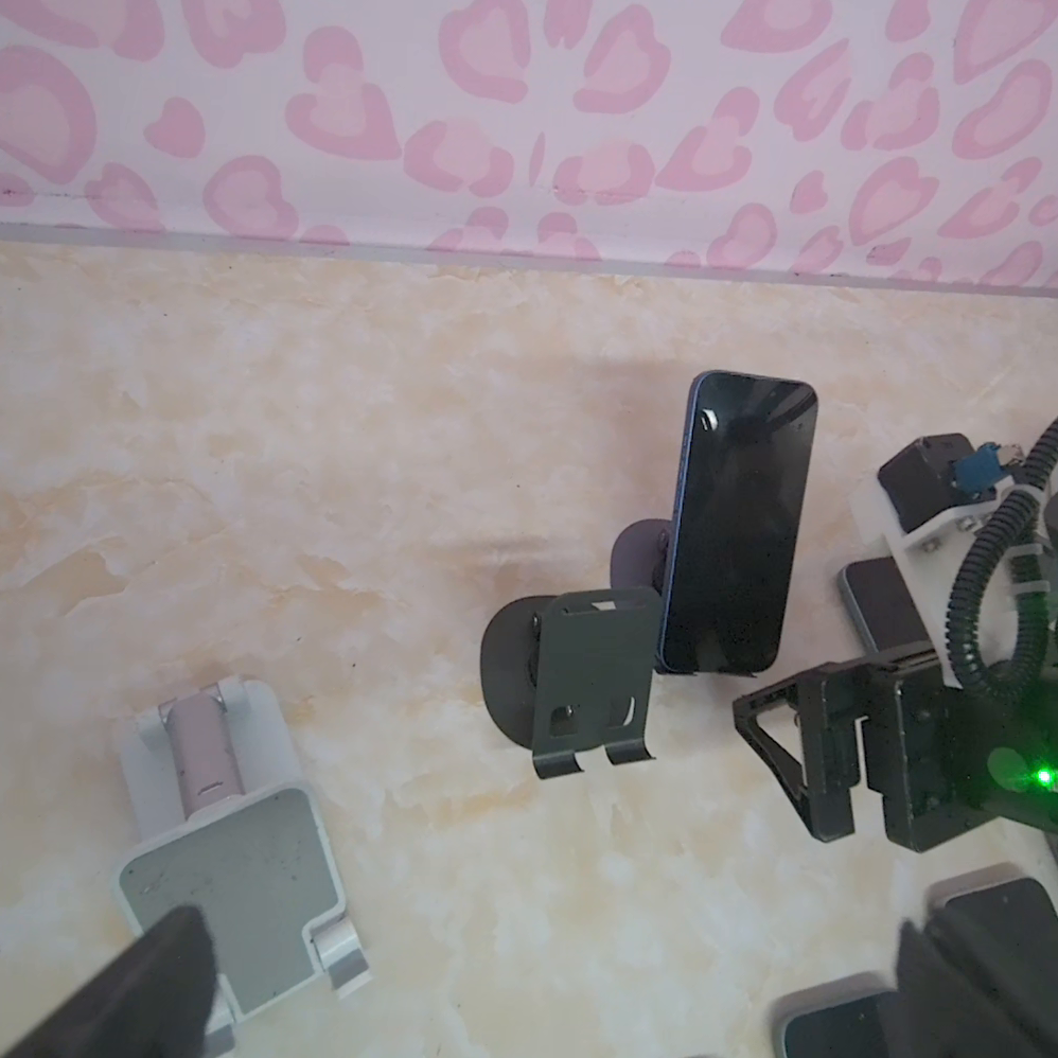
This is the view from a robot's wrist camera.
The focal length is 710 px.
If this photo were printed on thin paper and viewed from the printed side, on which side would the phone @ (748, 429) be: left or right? Right
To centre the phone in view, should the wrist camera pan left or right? Right
